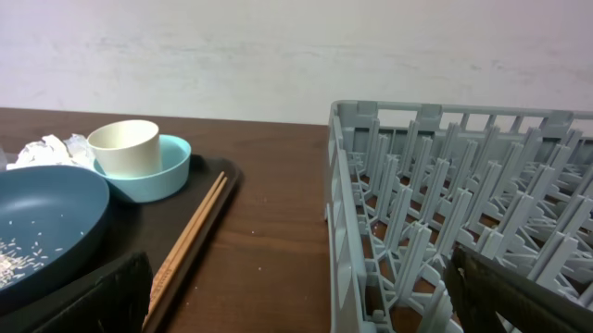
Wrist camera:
Could you estimate how far the dark-blue bowl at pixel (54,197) is from the fingertips of the gripper? -> Around 393 millimetres to the dark-blue bowl.
